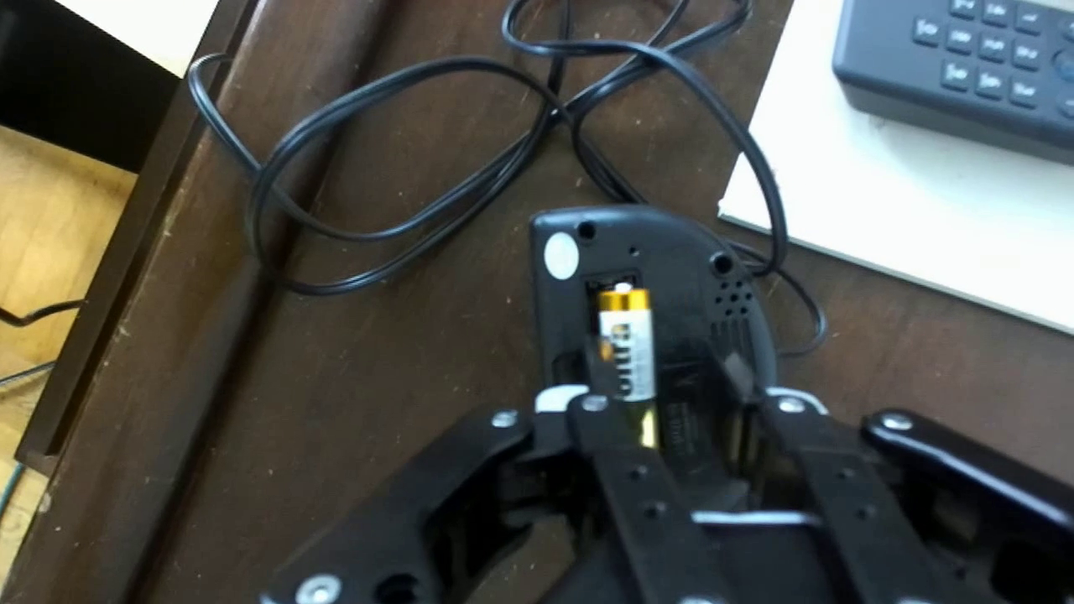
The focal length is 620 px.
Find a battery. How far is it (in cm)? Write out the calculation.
Pixel: (624, 313)
Edge pixels: (622, 283), (631, 415)
Size in the image = √((631 - 622)² + (415 - 283)²) = 132 px
Real size ≈ 3.7 cm
Distance from the camera = focal length · real size / size in the image = 620 · 3.7 / 132 = 17.4 cm
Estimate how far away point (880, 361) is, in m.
0.208
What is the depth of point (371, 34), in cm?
22.9
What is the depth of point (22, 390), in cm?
102.2
